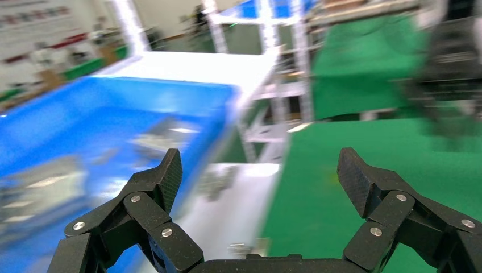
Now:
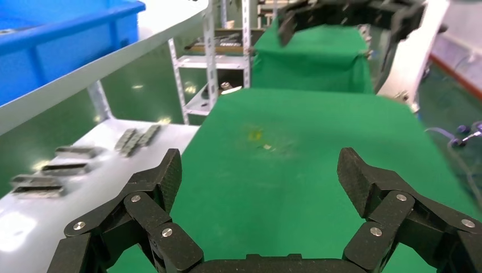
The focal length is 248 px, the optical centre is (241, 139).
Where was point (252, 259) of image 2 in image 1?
on the gripper
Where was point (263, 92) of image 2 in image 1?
[333, 127]
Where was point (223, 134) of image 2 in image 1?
[301, 178]
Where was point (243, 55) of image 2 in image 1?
[299, 81]
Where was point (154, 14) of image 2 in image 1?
[232, 78]
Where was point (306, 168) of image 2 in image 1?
hidden
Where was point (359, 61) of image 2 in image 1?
hidden
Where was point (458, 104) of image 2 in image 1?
out of view
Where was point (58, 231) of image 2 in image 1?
out of view
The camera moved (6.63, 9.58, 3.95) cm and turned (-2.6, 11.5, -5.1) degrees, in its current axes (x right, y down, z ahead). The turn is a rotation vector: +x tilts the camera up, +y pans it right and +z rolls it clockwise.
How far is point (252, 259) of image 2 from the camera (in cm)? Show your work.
In image 1: it moves with the camera, so can't triangulate
Depth ≈ 7.4 cm
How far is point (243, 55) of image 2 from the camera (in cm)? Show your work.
In image 1: (299, 81)
Lens distortion: small
With the camera's turn undone = (299, 81) rotated by (2.6, -11.5, 5.1) degrees = (254, 74)
Disparity in y = 74 - 55 = 19 px
Pixels from centre = 74 - 139 = -65 px
Depth = (focal length × move down - pixels from centre × move ahead) / disparity = (248 × 9.58 - (-65) × 3.95) / 19 = (2375.84 - (-256.75)) / 19 = 2632.59 / 19 = 138.6 cm
